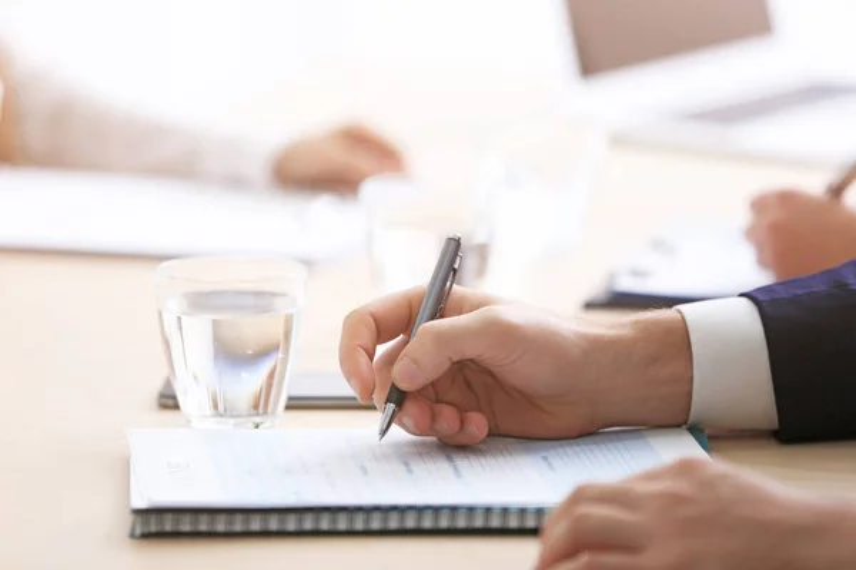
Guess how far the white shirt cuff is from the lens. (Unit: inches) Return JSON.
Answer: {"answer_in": 41.8}
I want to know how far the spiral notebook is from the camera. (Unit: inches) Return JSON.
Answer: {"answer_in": 37.7}
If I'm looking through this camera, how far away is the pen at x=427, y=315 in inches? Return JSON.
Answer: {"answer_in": 41.0}
